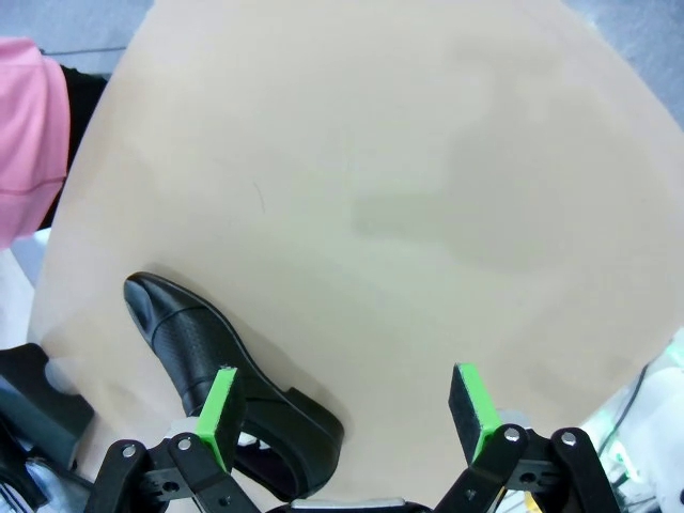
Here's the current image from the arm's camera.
**What depth would a depth sensor at the camera report for the spot at pixel (378, 454)?**
36.2 centimetres

**What depth would a depth sensor at the camera report for the spot at pixel (230, 238)?**
34.2 centimetres

**What depth would a depth sensor at the camera report for the spot at pixel (492, 39)?**
24.5 centimetres

